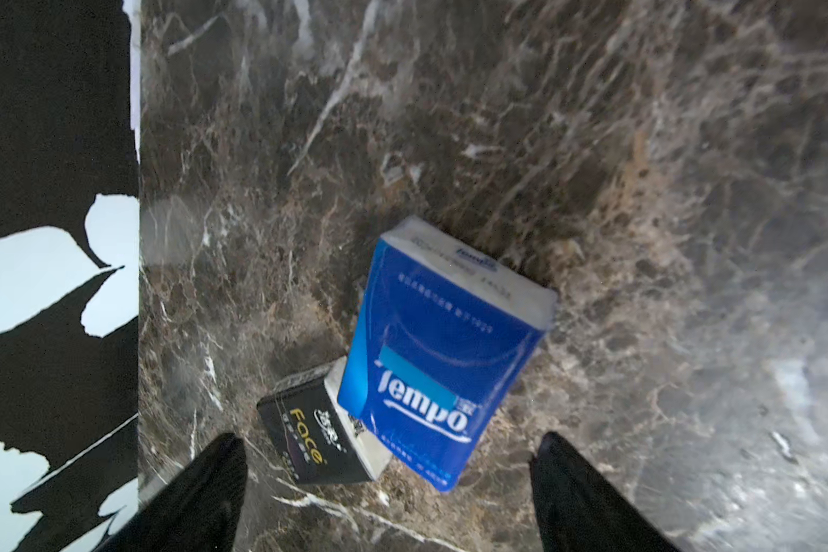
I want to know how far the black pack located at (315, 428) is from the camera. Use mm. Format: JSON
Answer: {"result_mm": 168}
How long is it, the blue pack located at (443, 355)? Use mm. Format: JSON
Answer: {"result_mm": 76}
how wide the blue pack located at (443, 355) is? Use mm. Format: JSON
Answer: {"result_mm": 50}
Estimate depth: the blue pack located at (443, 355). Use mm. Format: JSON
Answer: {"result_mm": 107}
